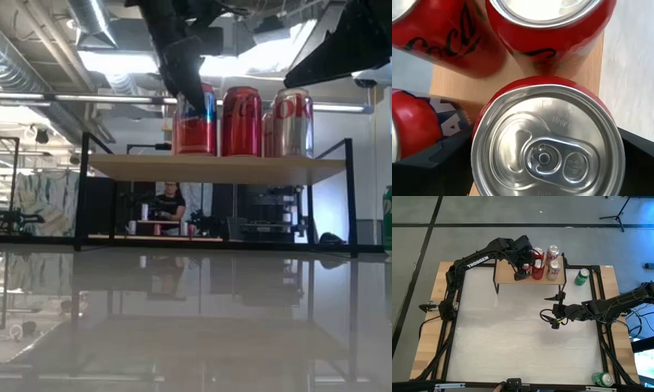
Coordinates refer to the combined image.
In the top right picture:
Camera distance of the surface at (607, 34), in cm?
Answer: About 32.7 cm from the camera.
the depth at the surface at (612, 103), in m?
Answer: 0.315 m.
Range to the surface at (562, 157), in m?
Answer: Estimated at 0.073 m.
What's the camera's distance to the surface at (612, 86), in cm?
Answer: It's 31.8 cm away.
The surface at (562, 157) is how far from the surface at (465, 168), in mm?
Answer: Roughly 43 mm.
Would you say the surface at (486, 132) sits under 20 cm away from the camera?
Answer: Yes.
